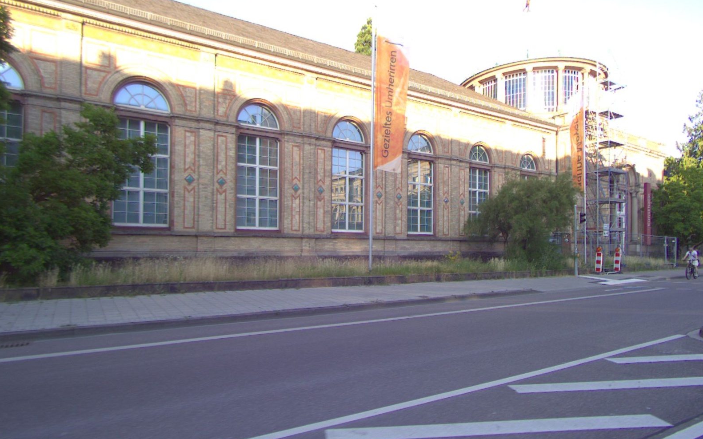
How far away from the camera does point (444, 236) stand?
26.2 metres

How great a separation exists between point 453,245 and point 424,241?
2216 millimetres

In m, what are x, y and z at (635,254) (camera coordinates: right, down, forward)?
(19.96, 2.35, 30.93)

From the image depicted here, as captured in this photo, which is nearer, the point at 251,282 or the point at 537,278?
the point at 251,282

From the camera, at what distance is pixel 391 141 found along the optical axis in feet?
55.8

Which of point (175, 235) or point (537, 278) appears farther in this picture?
point (537, 278)

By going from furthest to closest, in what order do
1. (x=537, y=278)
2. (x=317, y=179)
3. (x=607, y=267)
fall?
(x=607, y=267) > (x=317, y=179) > (x=537, y=278)

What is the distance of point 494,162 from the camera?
28826 mm

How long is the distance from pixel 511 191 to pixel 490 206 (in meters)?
1.34

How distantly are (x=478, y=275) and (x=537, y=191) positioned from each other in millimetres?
6367

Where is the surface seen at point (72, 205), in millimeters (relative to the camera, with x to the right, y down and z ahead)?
(-7419, -363, 11581)

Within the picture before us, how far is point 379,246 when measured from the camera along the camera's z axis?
23606mm

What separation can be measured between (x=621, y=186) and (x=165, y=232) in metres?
35.8

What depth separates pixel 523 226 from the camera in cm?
2200

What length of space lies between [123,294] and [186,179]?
26.1 feet

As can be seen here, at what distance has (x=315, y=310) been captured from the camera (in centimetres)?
1067

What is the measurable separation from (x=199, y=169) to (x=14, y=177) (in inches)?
289

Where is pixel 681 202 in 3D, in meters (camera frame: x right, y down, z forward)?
(25.14, -1.26, 33.61)

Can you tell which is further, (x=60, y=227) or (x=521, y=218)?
(x=521, y=218)

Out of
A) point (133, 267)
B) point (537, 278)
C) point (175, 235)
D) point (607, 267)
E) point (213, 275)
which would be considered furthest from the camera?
point (607, 267)

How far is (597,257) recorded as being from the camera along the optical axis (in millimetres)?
23783

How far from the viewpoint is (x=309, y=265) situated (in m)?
15.4

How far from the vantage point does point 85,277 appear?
1150 centimetres
